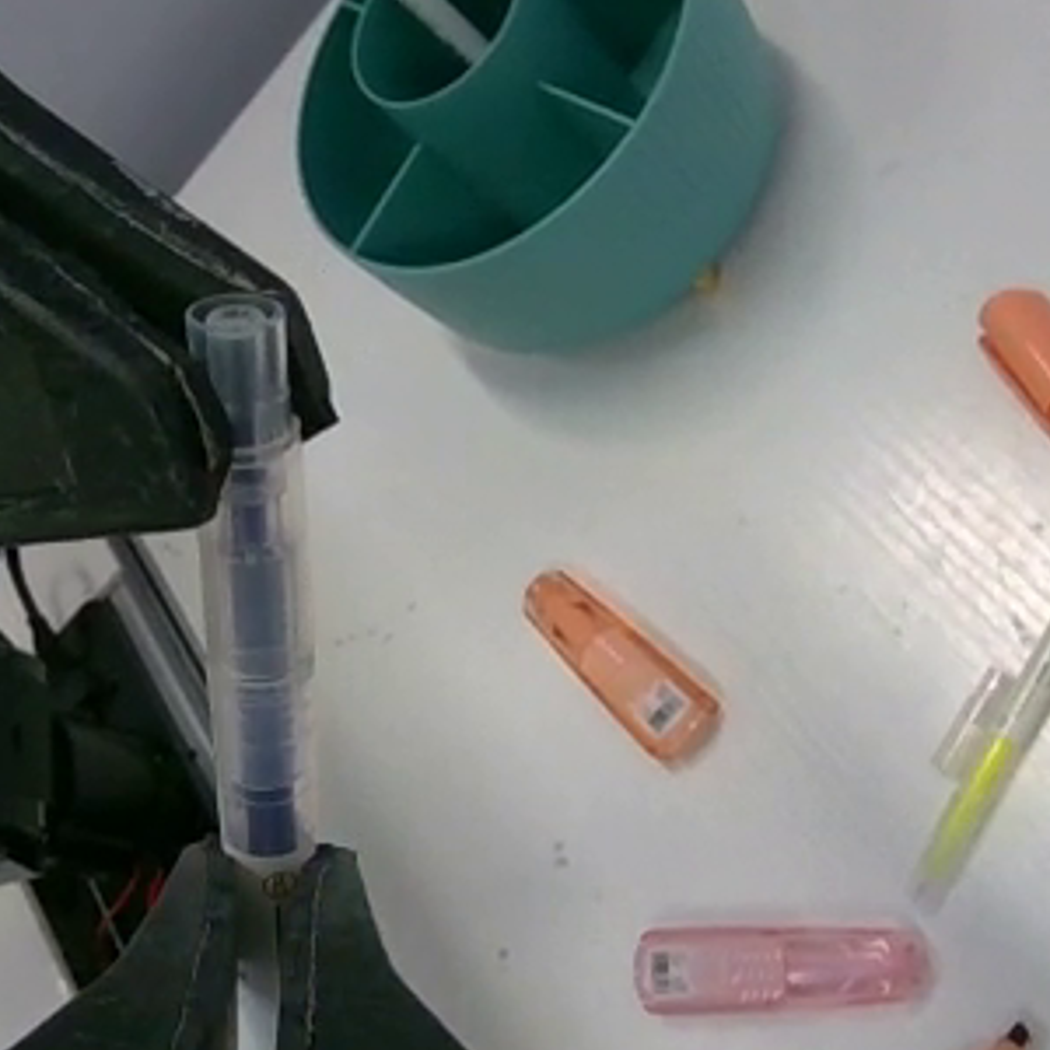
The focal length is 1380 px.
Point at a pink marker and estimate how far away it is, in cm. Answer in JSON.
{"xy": [691, 971], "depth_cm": 42.2}
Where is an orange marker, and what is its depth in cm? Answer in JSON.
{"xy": [642, 684], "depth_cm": 45.2}
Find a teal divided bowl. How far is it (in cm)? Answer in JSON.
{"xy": [463, 152], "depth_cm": 44.0}
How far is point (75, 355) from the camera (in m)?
0.11
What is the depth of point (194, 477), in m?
0.11
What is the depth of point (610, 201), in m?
0.41
